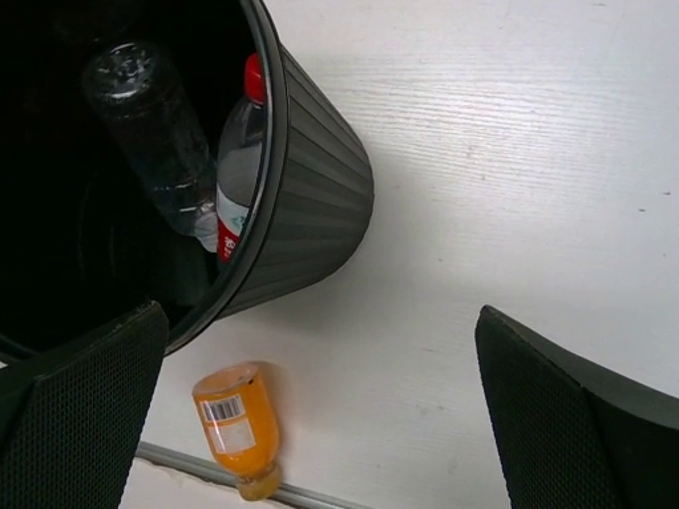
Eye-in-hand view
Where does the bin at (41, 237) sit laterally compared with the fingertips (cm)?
19.9 centimetres to the left.
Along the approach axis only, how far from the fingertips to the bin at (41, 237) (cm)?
14.9 centimetres.
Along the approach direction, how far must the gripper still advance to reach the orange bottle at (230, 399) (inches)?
4.1 inches.
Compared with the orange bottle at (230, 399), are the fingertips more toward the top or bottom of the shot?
Top.
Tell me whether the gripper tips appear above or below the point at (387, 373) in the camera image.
Above.
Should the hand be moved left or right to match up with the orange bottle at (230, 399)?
Left.
